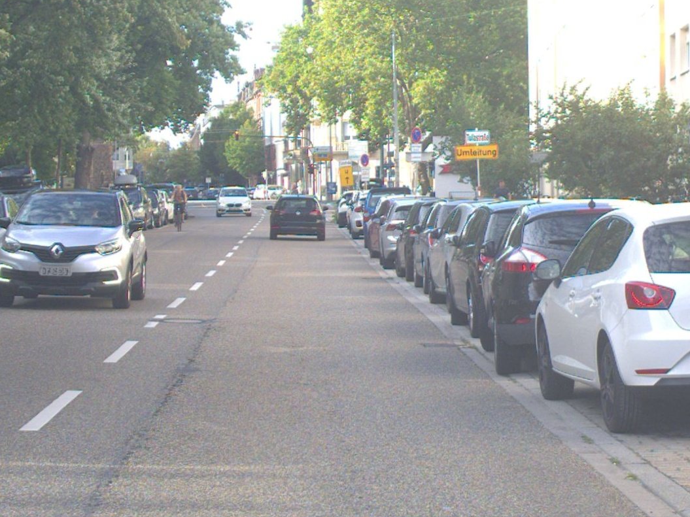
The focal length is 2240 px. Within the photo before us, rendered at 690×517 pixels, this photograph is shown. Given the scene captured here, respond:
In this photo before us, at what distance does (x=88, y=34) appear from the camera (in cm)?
7224

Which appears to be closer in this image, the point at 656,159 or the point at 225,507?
the point at 225,507

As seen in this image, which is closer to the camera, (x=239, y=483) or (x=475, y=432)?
(x=239, y=483)

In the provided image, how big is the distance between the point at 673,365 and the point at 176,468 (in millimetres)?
3250

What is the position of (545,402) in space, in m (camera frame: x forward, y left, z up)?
(16.64, -1.49, -1.07)

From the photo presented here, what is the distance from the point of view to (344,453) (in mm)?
13126

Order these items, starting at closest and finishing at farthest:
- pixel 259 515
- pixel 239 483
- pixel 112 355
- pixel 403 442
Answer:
pixel 259 515 < pixel 239 483 < pixel 403 442 < pixel 112 355

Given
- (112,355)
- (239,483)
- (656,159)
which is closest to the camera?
(239,483)

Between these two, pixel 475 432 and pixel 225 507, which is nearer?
pixel 225 507

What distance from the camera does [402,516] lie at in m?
10.7

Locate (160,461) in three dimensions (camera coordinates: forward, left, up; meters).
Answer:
(12.81, 1.05, -1.15)

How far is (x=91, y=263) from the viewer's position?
2912cm

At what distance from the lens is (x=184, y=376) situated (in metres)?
18.6

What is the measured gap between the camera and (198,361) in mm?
20178

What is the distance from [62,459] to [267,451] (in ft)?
4.28

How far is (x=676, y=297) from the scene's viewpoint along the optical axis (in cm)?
1380

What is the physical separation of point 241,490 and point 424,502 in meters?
1.02

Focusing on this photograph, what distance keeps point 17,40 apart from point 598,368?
55.6 metres

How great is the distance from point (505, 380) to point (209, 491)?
737 cm

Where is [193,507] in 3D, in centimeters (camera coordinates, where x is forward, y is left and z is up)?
(1091, 74, -120)

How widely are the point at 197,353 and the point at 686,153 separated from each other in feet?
126

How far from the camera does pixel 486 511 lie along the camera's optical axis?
426 inches

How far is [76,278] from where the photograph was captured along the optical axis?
29.4 m
